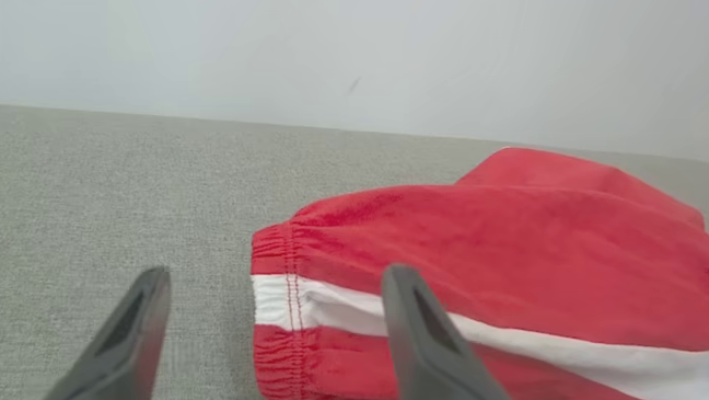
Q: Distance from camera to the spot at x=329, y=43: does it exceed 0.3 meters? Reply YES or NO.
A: YES
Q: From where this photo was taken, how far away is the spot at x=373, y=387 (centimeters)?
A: approx. 18 centimeters
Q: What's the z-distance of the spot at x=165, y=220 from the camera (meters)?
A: approx. 0.29 meters
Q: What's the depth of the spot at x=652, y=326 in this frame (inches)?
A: approx. 10 inches
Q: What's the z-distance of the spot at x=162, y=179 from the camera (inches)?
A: approx. 13 inches
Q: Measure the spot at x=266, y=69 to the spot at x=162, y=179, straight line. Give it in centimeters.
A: approx. 32 centimeters
